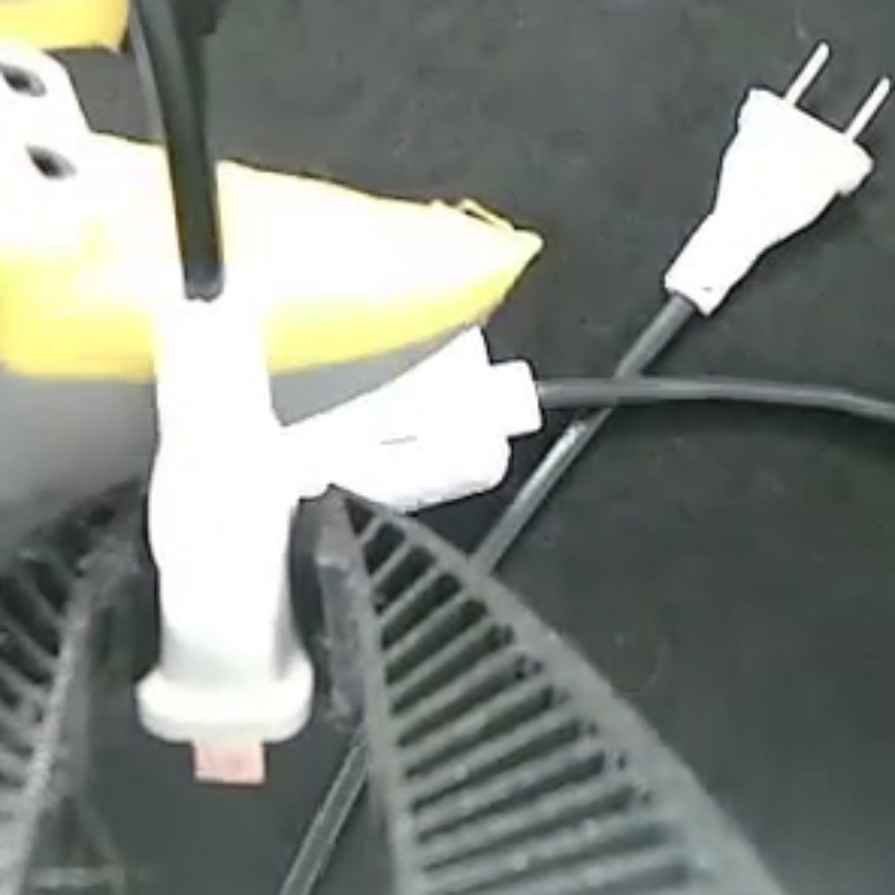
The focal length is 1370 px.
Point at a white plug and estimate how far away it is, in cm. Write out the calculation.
Pixel: (787, 161)
Edge pixels: (724, 161), (826, 207)
Size in pixels = √((826 - 724)² + (207 - 161)²) = 112 px
True size ≈ 2.0 cm
Depth = focal length × true size / size in pixels = 1370 × 2.0 / 112 = 24.5 cm
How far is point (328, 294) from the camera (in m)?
0.132
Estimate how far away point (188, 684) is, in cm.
12.1
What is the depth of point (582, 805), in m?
0.089
